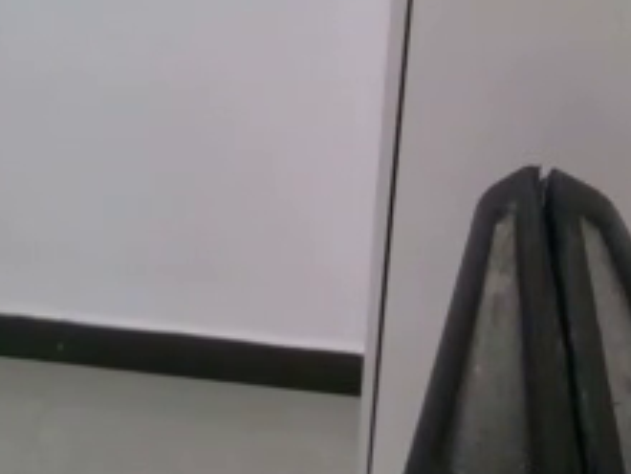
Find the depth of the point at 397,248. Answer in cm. It's 58.6 centimeters away.
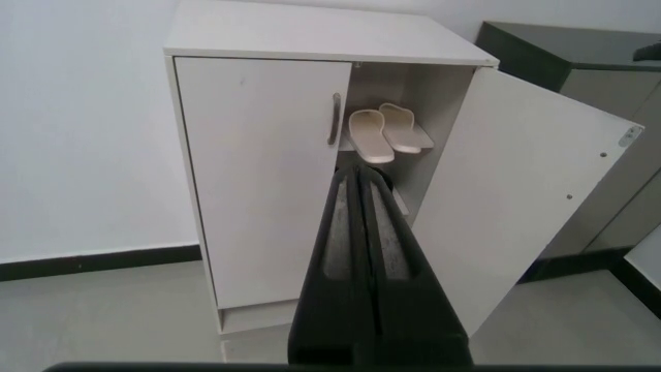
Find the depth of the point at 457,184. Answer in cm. It's 62.0 centimeters away.
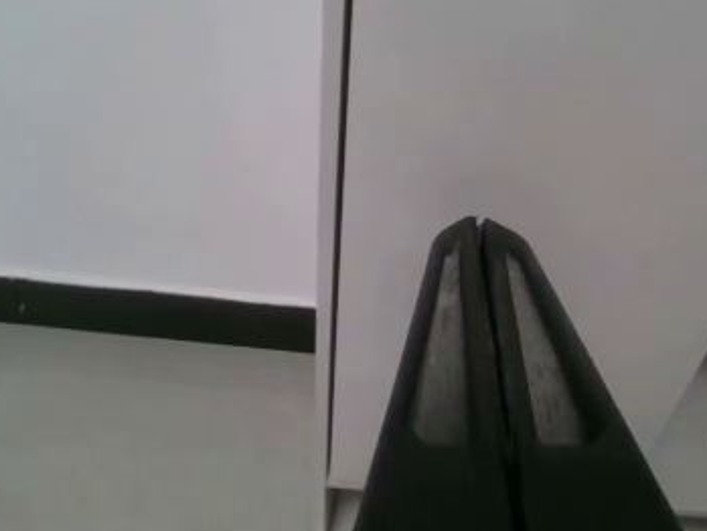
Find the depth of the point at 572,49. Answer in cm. It's 25.9 centimeters away.
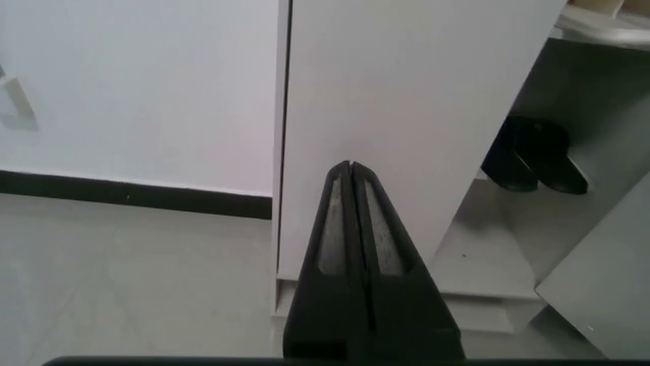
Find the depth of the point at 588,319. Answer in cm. It's 48.7 centimeters away.
